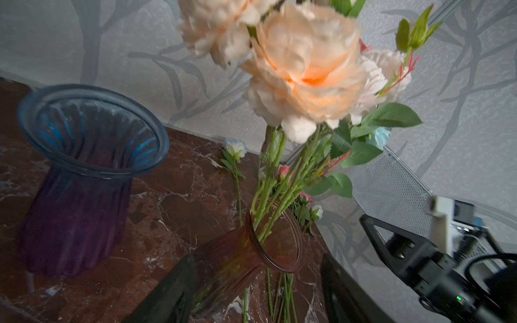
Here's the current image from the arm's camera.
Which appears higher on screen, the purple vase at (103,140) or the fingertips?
The purple vase at (103,140) is higher in the image.
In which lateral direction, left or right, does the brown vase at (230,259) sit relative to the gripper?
I'd say left.
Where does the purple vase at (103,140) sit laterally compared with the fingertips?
That's 16.7 centimeters left.
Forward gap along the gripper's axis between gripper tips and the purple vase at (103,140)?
Around 12.2 centimeters forward.
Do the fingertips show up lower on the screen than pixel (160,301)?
No.
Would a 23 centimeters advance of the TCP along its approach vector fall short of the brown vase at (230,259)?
No
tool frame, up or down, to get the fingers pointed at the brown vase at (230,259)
The gripper should go down.
